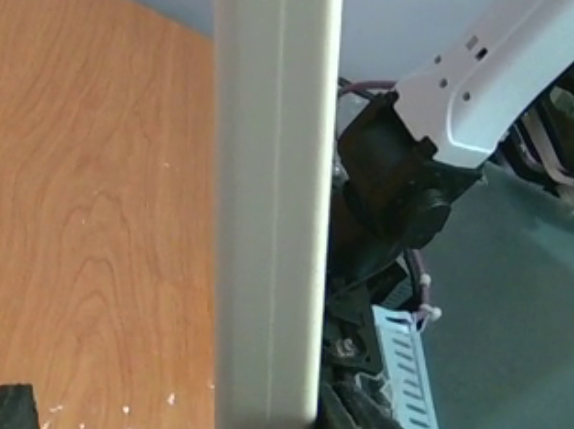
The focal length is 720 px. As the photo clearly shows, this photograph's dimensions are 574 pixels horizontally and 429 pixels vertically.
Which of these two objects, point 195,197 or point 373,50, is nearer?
point 195,197

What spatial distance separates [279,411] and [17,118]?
0.459 meters

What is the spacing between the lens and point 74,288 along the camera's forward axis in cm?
43.0

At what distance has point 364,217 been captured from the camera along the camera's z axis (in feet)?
1.734

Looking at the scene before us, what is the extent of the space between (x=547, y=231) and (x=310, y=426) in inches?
34.00

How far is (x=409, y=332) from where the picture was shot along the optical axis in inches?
23.70

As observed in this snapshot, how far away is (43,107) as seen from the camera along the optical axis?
0.517 metres

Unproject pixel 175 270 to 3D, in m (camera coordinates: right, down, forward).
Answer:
(-0.077, 0.038, 0.492)

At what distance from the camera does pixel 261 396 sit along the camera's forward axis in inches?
3.38

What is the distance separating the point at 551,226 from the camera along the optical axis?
91.5 cm

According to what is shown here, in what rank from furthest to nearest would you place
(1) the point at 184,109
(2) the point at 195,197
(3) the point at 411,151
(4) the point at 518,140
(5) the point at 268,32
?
(4) the point at 518,140 > (1) the point at 184,109 > (2) the point at 195,197 > (3) the point at 411,151 > (5) the point at 268,32

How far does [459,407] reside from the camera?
580 mm

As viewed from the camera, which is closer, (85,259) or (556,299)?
(85,259)

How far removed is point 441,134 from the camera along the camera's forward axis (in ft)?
1.535

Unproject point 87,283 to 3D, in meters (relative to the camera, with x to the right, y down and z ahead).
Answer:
(-0.125, 0.043, 0.438)

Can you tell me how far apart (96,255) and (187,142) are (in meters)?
0.169

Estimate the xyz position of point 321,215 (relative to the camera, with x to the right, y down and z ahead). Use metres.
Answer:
(0.004, 0.000, 0.080)

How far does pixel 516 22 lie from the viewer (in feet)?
1.440

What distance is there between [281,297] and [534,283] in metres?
0.758

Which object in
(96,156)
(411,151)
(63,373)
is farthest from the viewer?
(96,156)

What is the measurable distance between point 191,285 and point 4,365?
0.502 feet

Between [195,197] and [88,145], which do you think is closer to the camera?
[88,145]

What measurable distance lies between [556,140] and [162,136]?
0.532 metres
